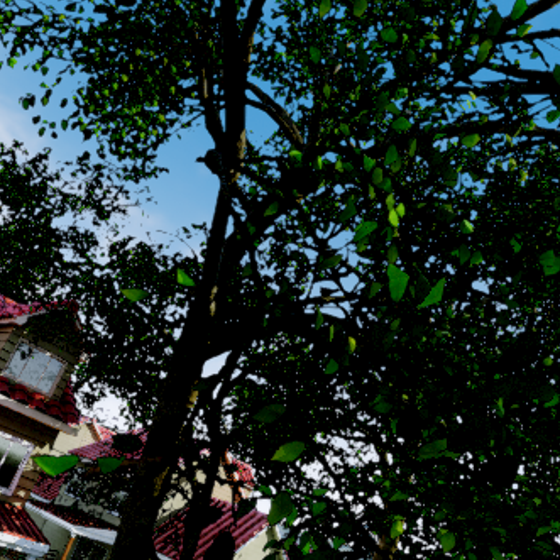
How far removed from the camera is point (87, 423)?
40499 mm

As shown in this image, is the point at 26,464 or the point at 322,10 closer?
the point at 322,10

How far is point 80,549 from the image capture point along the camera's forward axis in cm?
2885

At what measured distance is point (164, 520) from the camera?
27.5m

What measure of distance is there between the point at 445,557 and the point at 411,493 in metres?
2.03

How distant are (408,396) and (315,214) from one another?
1037 centimetres

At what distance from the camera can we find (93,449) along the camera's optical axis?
32017mm

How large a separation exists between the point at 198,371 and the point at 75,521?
66.1ft

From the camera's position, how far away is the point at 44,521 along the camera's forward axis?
3248 centimetres

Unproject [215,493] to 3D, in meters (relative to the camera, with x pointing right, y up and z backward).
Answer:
(-3.80, -12.33, -30.30)

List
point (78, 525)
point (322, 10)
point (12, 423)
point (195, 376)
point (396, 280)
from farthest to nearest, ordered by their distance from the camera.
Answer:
point (78, 525) > point (12, 423) > point (195, 376) > point (322, 10) > point (396, 280)

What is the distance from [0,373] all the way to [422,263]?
11153 millimetres

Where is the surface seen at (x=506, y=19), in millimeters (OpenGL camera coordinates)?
(4010, 4640, -10369)

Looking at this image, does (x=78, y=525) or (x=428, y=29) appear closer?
(x=428, y=29)

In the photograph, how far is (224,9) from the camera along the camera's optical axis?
5.75 m

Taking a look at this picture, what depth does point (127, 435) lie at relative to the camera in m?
2.61

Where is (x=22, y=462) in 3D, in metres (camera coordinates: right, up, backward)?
(-7.01, -4.99, -13.92)

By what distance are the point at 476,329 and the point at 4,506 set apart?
1229 cm

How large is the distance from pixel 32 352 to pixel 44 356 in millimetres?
1444

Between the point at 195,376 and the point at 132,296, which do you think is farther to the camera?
the point at 195,376

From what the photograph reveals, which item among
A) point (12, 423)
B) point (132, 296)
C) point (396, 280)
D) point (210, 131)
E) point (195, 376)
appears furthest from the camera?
point (12, 423)

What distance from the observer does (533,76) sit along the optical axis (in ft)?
28.6

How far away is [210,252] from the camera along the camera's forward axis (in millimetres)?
8413
